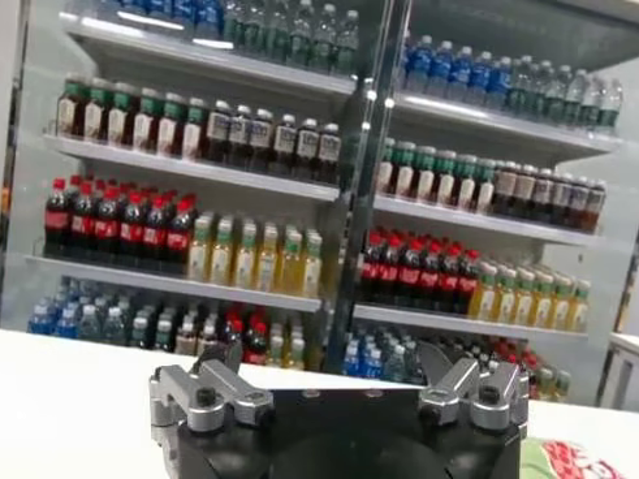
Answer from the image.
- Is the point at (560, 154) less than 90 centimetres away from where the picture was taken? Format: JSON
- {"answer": false}
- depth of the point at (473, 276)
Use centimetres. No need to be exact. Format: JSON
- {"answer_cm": 147}
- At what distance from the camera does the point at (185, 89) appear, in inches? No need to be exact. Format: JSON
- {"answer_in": 61}
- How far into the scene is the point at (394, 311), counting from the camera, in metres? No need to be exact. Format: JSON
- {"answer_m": 1.39}
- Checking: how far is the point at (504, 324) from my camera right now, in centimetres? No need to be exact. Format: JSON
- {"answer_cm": 148}
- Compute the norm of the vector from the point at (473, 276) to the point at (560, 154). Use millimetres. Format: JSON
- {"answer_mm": 664}
